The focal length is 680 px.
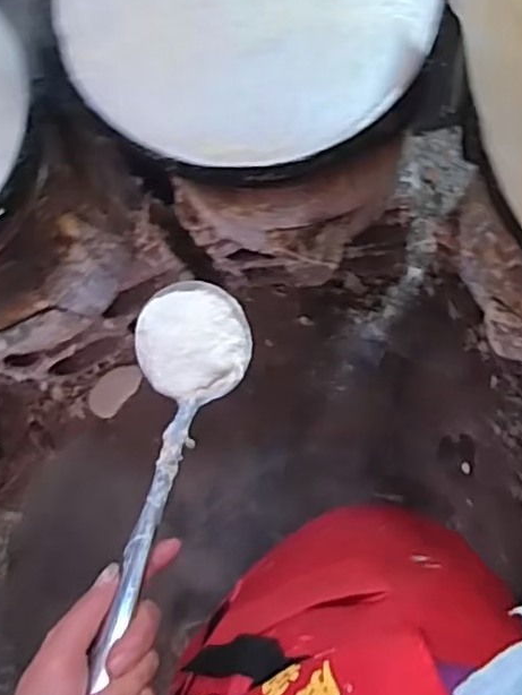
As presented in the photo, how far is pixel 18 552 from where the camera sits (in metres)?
1.60

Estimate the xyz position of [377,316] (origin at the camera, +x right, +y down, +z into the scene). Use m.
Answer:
(0.278, -0.076, 1.567)

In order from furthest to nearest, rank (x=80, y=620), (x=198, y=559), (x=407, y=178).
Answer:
(x=198, y=559)
(x=407, y=178)
(x=80, y=620)

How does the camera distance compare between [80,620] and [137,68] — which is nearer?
[80,620]

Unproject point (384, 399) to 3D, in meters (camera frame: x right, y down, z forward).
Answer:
(0.286, 0.114, 1.534)

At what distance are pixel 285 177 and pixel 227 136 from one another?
0.07 meters

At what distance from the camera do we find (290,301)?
158.3 cm

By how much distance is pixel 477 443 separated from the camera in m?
1.50

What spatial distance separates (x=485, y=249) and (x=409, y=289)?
73.7 centimetres

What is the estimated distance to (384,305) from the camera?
1.56m

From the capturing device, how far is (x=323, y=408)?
1.57 meters

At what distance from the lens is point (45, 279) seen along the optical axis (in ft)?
2.97

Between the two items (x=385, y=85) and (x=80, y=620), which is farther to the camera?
(x=385, y=85)

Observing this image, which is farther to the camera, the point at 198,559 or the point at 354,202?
the point at 198,559

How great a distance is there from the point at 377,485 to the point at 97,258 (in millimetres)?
834

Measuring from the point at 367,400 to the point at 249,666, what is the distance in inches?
41.38

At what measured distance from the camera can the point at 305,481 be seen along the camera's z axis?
155.4cm

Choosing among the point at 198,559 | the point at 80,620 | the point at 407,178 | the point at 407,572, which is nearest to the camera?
the point at 80,620

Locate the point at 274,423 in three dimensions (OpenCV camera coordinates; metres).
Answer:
(0.038, 0.172, 1.582)

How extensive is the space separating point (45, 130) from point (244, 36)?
248mm

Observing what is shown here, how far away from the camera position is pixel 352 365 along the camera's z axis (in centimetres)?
154.8

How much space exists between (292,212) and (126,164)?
0.38 meters

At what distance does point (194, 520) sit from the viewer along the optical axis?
4.891 ft
